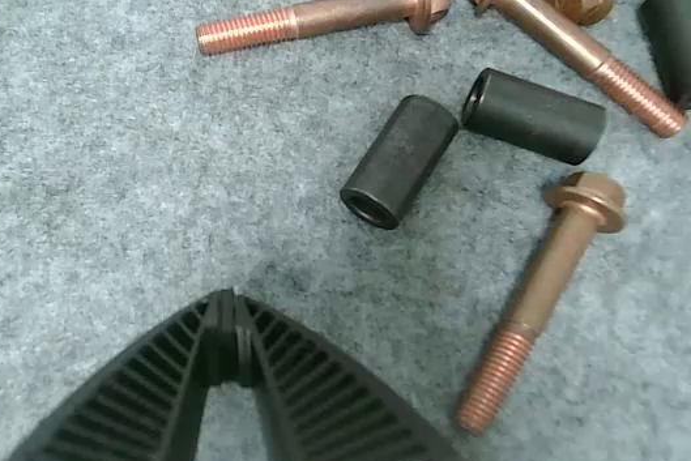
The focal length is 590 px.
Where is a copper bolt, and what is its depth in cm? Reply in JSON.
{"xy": [588, 201], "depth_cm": 15.4}
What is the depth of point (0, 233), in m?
0.16
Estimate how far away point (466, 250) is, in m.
0.16
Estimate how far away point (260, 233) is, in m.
0.16
